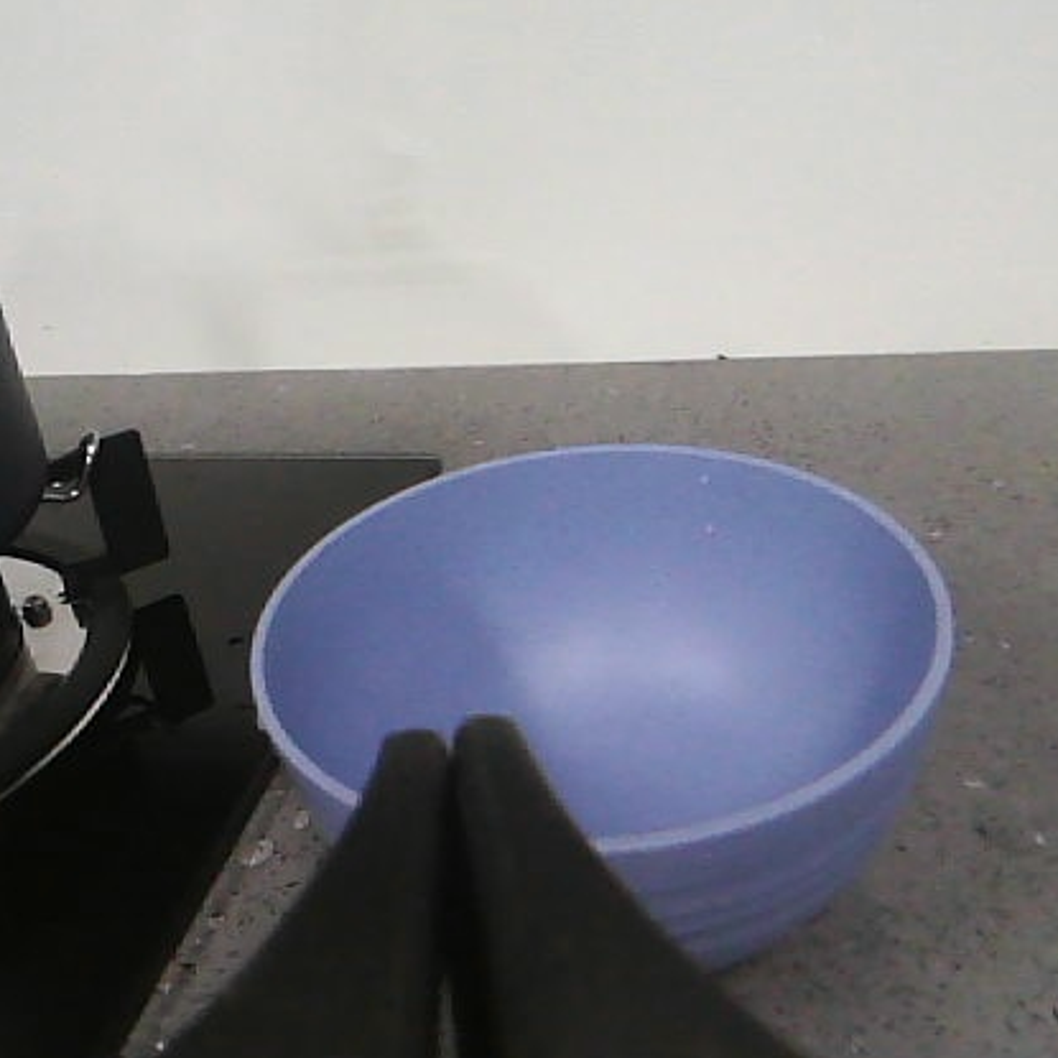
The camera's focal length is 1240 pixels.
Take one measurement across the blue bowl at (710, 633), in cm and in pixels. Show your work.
True span ≈ 14.8 cm
Edges: (300, 559), (914, 773)
Span in the image = √((914 - 300)² + (773 - 559)²) = 650 px
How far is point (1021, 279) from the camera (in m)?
0.527
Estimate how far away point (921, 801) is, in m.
0.311
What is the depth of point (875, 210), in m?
0.527
